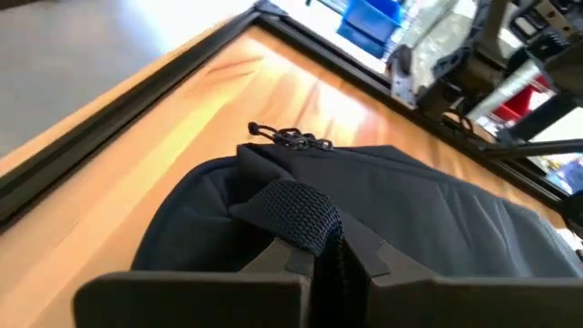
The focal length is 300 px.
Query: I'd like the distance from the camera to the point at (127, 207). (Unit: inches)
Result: approximately 9.6 in
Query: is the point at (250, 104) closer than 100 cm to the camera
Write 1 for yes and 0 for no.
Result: 1
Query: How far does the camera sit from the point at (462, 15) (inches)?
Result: approximately 23.8 in
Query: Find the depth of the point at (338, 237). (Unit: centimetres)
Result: approximately 7.9 cm
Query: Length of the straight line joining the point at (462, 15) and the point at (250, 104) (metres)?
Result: approximately 0.511 m
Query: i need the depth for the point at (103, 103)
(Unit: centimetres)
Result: approximately 28.7 cm
